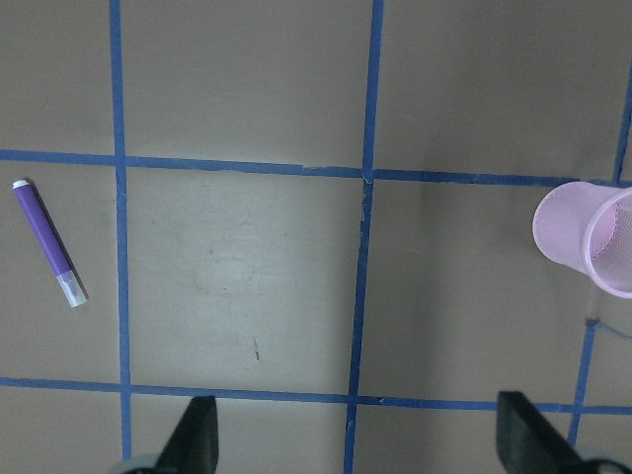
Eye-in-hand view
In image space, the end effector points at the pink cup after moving up.
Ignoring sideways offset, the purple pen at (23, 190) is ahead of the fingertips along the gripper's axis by 28.5 cm.
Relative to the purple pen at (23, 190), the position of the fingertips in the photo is lower.
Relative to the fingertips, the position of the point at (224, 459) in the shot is lower.
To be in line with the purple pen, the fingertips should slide 29.8 cm left.
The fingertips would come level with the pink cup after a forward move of 21.1 cm.
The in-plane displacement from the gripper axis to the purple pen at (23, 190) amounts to 29.8 cm left and 7.2 cm up.
